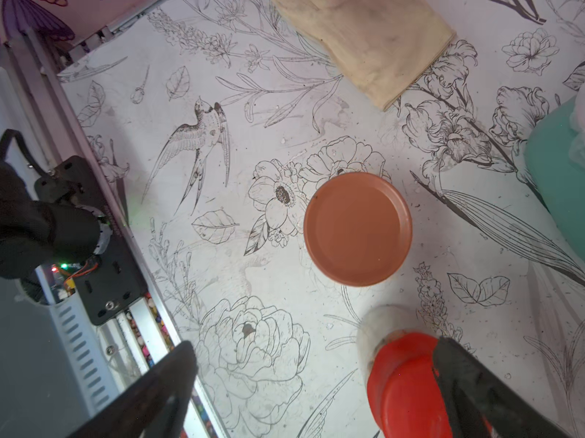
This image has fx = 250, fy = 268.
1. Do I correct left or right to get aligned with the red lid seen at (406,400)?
Right, as far as I can tell.
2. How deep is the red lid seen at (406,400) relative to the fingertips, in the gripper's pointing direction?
Something like 2.3 centimetres.
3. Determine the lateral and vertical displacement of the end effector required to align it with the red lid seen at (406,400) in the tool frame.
You'd move 5.3 centimetres to the right and 7.1 centimetres down.
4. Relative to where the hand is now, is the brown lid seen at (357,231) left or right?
Right, judging by the image.
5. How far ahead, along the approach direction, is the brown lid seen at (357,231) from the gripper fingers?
Close to 9.8 centimetres.
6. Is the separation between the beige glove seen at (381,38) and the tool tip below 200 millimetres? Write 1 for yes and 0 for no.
0
